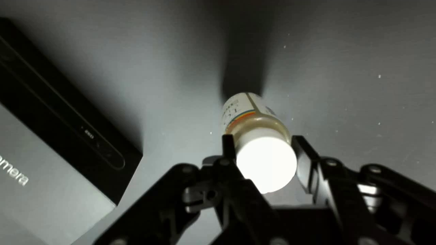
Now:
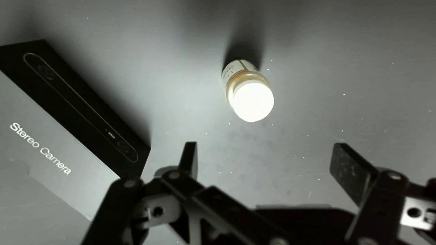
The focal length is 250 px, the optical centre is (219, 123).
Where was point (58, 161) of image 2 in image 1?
[9, 166]
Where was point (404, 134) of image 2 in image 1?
out of view
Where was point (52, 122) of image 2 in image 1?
[0, 110]
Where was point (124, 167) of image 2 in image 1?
[104, 175]
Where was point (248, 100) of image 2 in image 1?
moved
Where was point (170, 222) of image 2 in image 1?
on the gripper
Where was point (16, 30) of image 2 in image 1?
out of view
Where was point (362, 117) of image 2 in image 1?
[404, 107]
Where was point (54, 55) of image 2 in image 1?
[19, 37]
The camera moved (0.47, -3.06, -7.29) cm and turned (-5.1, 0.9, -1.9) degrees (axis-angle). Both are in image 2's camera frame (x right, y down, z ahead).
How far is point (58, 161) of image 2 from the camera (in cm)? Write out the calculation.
Match in image 1: (9, 166)
Lens distortion: small
Corrected for the turn = (9, 166) rotated by (5.1, -0.9, 1.9) degrees = (3, 137)
Disparity in x = 3 - 58 = -55 px
Pixels from centre = 3 - 219 = -216 px
Depth = (focal length * move right - pixels from centre * move ahead) / disparity = (250 * 0.47 - (-216) * (-7.29)) / (-55) = (117.5 - 1574.64) / (-55) = -1457.14 / (-55) = 26.5 cm
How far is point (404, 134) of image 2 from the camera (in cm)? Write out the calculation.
Match in image 1: out of view, so can't triangulate
Depth by eye ~ 39.8 cm
